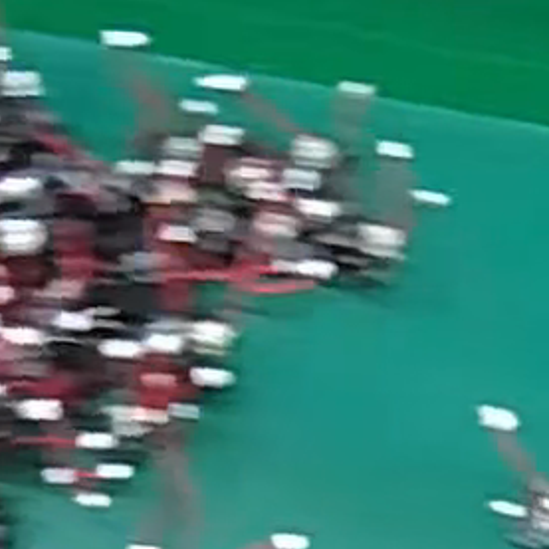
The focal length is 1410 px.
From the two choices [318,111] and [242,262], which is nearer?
[242,262]

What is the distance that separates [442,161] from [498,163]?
0.02m

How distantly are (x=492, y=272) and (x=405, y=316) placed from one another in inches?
1.27

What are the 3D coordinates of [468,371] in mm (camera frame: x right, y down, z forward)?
(63, 32, 464)

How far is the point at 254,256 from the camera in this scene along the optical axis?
430mm

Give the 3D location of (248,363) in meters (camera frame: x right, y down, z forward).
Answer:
(-0.008, 0.028, 0.441)

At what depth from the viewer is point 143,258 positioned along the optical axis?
0.42m

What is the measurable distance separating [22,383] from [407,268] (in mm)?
137

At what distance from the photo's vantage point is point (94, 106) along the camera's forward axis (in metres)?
0.46

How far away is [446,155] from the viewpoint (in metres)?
0.46

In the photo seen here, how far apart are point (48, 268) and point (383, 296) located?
0.363ft

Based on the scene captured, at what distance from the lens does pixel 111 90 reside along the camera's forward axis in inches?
18.18

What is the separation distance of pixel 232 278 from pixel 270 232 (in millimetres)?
23

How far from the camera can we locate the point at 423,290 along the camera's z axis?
1.517 feet

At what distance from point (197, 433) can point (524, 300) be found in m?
0.12

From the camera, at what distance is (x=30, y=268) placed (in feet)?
1.38

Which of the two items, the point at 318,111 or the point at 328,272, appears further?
the point at 318,111

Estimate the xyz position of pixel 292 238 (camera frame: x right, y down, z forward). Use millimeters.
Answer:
(5, -11, 442)

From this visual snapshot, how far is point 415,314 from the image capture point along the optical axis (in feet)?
1.52

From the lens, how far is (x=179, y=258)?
42.6cm
